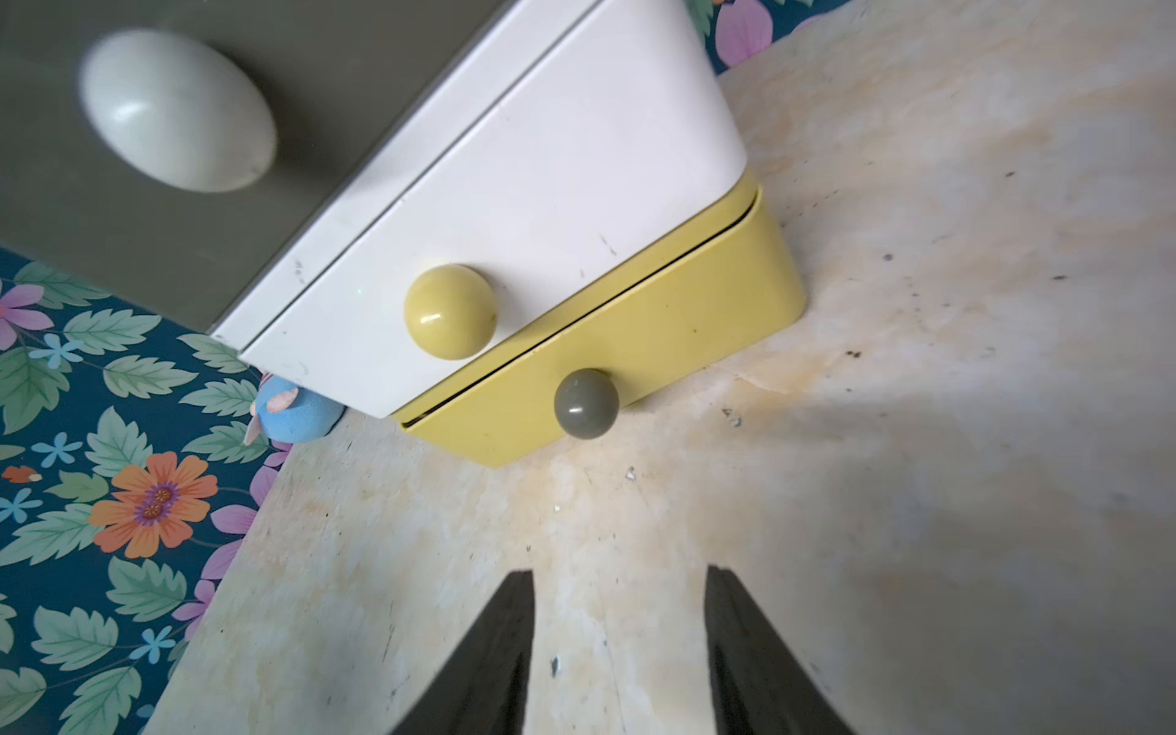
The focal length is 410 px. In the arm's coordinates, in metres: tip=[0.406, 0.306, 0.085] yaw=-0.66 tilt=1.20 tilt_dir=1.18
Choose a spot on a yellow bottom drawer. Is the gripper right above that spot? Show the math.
Yellow bottom drawer: pixel (637, 330)
Going straight down, the gripper lands at: (730, 628)
Gap right in the picture ≈ -0.001 m
Gap up in the picture ≈ 0.090 m
Picture right, in the arm's axes = (cos(yaw), sin(yaw)) = (cos(-0.66), sin(-0.66)) = (0.790, -0.613)
Picture up, in the arm's axes = (-sin(yaw), cos(yaw)) = (0.613, 0.790)
Move = gap right × picture right + gap up × picture up = -0.001 × (0.790, -0.613) + 0.090 × (0.613, 0.790) = (0.054, 0.072) m
Goal = tip + move = (0.406, 0.306) + (0.054, 0.072) = (0.460, 0.378) m
Length of the move = √(0.054² + 0.072²) = 0.090 m
Lined up (within 0.02 m)? 0.090 ≥ 0.02, so no
